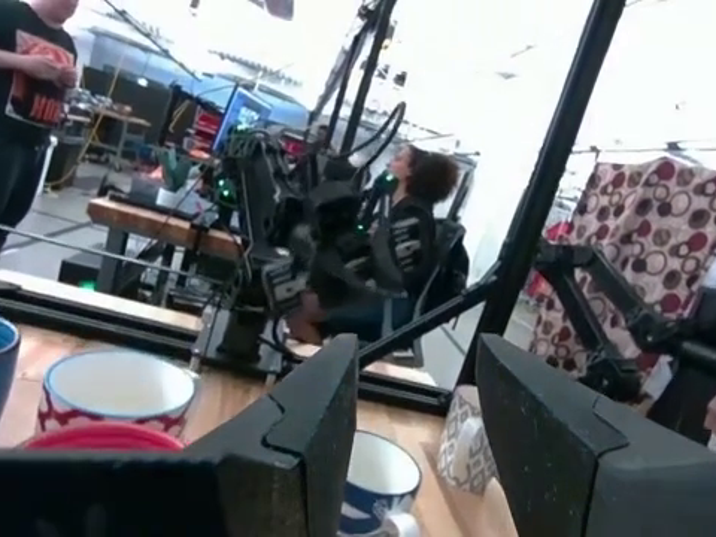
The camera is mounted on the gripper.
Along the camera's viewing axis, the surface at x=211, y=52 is 4.70 m out.
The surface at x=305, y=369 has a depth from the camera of 0.09 m.
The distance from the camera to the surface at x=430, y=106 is 4.79 m.
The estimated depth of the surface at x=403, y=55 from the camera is 4.71 m.
